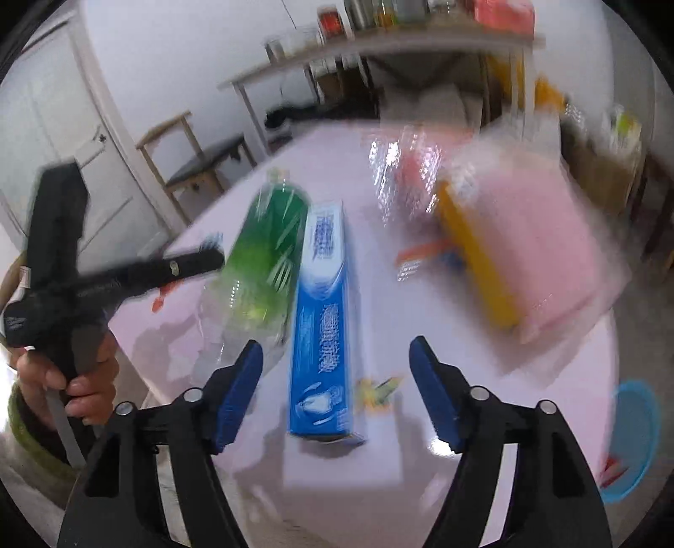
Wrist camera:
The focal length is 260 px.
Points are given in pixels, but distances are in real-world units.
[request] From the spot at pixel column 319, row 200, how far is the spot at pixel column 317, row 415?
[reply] The spot at pixel column 317, row 415 lies at a distance from the spot at pixel column 319, row 200 of about 11.5 in.
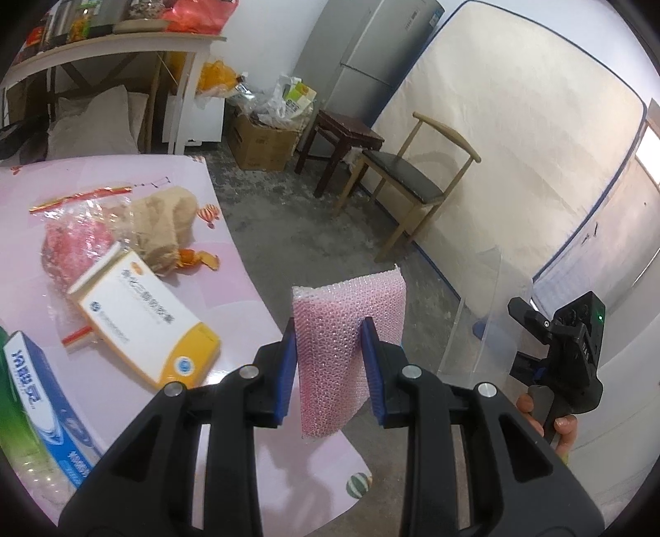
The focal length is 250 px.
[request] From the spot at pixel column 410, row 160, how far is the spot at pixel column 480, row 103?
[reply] The spot at pixel column 480, row 103 lies at a distance from the spot at pixel column 410, row 160 of about 23.8 in.
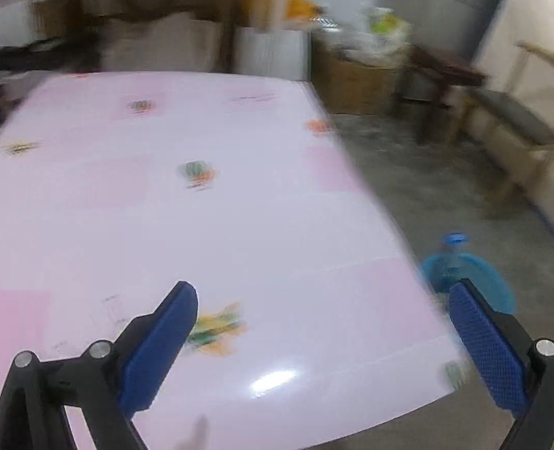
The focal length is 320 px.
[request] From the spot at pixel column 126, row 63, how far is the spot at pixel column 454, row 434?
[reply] The spot at pixel column 454, row 434 lies at a distance from the spot at pixel column 126, row 63 of about 61.8 in.
